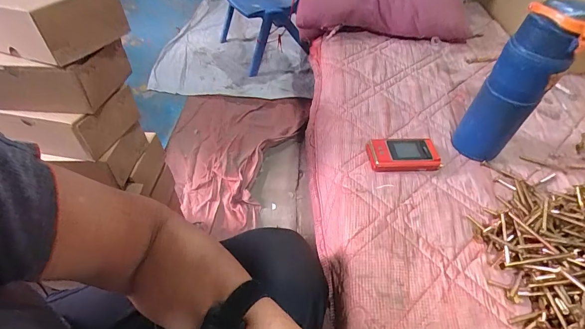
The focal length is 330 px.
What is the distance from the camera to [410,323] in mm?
352

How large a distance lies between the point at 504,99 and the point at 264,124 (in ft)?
2.652

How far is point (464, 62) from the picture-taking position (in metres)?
0.691

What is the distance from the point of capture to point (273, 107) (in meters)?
1.222

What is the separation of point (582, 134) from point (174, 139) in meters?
1.055

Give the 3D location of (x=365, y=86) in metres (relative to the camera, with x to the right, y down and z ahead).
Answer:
(0.136, -0.145, 0.610)

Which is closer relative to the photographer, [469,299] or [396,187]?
[469,299]

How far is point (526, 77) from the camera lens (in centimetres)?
41.8

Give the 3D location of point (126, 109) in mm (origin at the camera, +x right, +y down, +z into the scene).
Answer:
(-284, -94, 561)

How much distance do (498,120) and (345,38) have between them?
1.261ft

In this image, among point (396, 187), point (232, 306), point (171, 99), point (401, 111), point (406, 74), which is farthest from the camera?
point (171, 99)

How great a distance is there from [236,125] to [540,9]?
0.934m

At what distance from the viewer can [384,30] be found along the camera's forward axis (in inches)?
28.80

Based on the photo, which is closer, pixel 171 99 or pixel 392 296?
pixel 392 296

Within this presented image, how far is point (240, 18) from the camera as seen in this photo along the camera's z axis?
1387 millimetres

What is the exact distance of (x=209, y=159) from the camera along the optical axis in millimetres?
1046

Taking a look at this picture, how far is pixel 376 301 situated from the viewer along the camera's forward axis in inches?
14.30

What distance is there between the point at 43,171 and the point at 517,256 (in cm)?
49.3

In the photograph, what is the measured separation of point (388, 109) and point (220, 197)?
59.2 centimetres

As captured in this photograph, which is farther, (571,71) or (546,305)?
(571,71)

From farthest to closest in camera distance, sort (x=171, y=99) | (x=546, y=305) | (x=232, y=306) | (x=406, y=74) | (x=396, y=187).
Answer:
(x=171, y=99)
(x=406, y=74)
(x=396, y=187)
(x=546, y=305)
(x=232, y=306)

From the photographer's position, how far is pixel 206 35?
1.490 metres

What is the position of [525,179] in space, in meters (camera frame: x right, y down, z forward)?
(0.353, 0.023, 0.496)
